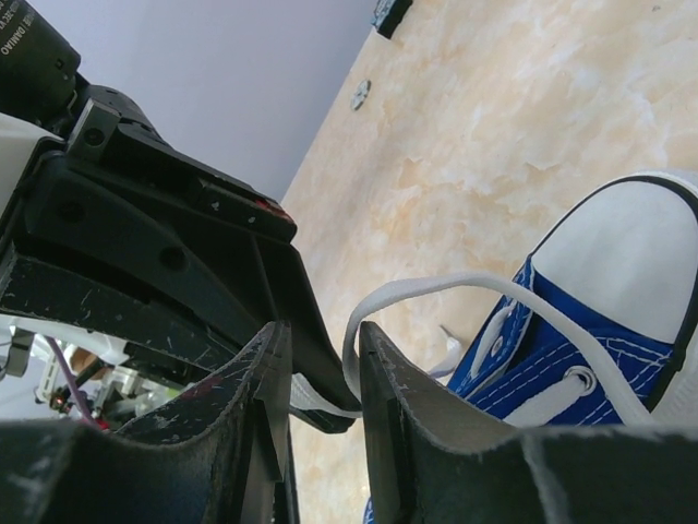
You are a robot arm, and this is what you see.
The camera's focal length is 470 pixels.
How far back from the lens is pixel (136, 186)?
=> ~160 millimeters
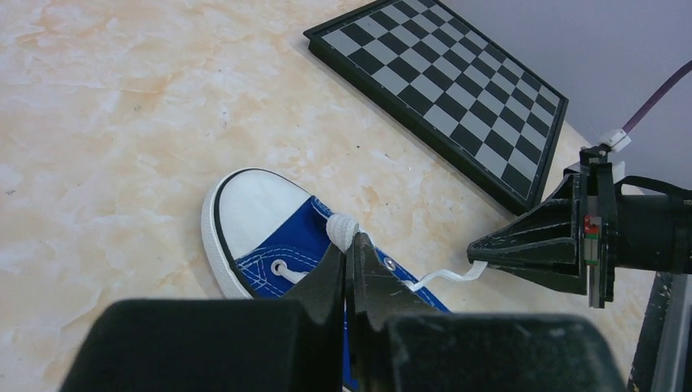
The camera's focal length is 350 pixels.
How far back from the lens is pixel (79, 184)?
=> ~229 millimeters
